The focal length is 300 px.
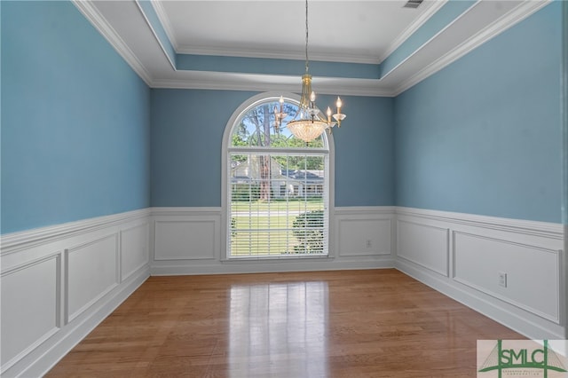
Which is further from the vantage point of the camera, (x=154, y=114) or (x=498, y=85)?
(x=154, y=114)

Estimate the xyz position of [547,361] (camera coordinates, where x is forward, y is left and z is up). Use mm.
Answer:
(2211, -1920, -1260)

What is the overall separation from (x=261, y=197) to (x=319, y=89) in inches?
71.8

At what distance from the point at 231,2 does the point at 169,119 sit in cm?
194

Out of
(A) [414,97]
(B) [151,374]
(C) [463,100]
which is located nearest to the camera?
(B) [151,374]

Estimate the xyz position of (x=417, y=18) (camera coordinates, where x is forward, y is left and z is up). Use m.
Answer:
(3.19, -1.41, 1.80)

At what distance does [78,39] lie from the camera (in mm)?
2391

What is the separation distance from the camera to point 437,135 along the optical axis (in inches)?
146

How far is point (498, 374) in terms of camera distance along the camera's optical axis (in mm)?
2037

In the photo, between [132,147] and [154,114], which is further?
[154,114]

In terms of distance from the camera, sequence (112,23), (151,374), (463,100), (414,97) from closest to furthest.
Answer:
(151,374) → (112,23) → (463,100) → (414,97)

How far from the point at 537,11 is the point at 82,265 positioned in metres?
4.22

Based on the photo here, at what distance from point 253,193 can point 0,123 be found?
10.1ft

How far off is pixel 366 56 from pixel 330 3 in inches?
52.8

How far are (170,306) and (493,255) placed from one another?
3.25 m

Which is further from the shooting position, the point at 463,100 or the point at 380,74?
the point at 380,74

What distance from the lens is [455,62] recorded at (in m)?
3.36

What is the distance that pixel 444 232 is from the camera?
3.57 m

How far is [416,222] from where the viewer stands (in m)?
4.14

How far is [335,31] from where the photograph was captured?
3486 millimetres

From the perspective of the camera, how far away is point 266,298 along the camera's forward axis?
3.37 metres

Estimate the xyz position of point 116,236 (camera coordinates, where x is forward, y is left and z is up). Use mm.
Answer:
(3146, 1737, -493)

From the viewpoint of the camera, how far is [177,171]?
434 cm
